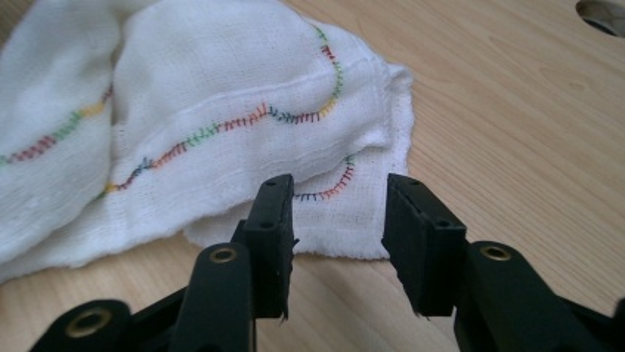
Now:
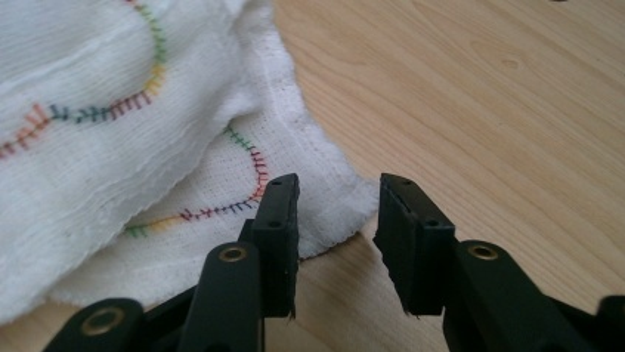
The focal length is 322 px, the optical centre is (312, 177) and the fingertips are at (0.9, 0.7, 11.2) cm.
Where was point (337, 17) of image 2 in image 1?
[428, 47]
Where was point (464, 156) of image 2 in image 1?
[532, 153]
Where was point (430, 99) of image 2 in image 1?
[503, 110]
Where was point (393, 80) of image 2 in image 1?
[472, 94]
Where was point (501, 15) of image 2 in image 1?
[569, 48]
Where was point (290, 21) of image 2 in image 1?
[391, 49]
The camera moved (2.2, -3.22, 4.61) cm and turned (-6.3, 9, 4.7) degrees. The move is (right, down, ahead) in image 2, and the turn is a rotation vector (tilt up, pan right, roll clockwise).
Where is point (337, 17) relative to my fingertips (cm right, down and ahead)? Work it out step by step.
In image 1: (428, 47)
Lens distortion: small
Corrected for the turn = (428, 47) rotated by (6.3, -9, -4.7) degrees = (366, 3)
Parallax in x = 366 - 337 = 29 px
Pixels from centre = 366 - 312 = 54 px
Depth = (focal length · move right - pixels from centre · move ahead) / parallax = (322 · 2.2 - 54 · 4.61) / 29 = (708.4 - 248.94) / 29 = 459.46 / 29 = 15.8 cm
Right of the camera = (x - centre x) · depth / focal length = (337 - 312) · 15.8 / 322 = 1.2 cm
Down from the camera = (y - centre y) · depth / focal length = (17 - 177) · 15.8 / 322 = -7.9 cm
Offset = (right, down, depth) - fingertips = (1.2, -7.9, 15.8) - (0.9, 0.7, 11.2) = (0.3, -8.6, 4.6) cm
Between the fingers? no
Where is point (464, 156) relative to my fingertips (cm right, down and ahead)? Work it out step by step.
In image 1: (532, 153)
Lens distortion: small
Corrected for the turn = (532, 153) rotated by (6.3, -9, -4.7) degrees = (464, 106)
Parallax in y = 106 - 156 = -50 px
Pixels from centre = 106 - 177 = -71 px
Depth = (focal length · move down - pixels from centre · move ahead) / parallax = (322 · (-3.22) - (-71) · 4.61) / (-50) = (-1036.84 - (-327.31)) / (-50) = -709.53 / (-50) = 14.2 cm
Right of the camera = (x - centre x) · depth / focal length = (464 - 312) · 14.2 / 322 = 6.7 cm
Down from the camera = (y - centre y) · depth / focal length = (156 - 177) · 14.2 / 322 = -0.9 cm
Offset = (right, down, depth) - fingertips = (6.7, -0.9, 14.2) - (0.9, 0.7, 11.2) = (5.8, -1.6, 3.0) cm
Between the fingers? no
